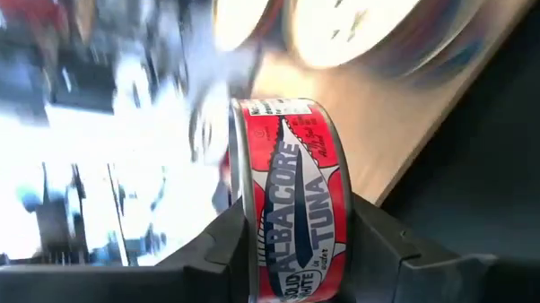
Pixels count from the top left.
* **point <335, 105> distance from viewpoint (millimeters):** 253
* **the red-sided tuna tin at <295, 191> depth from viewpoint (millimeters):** 87
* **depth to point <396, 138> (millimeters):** 208
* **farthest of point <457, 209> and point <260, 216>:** point <457, 209>
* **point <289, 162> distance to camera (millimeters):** 90
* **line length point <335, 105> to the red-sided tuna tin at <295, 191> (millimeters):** 180
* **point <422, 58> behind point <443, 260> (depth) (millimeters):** 103
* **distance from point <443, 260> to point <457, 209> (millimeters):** 185
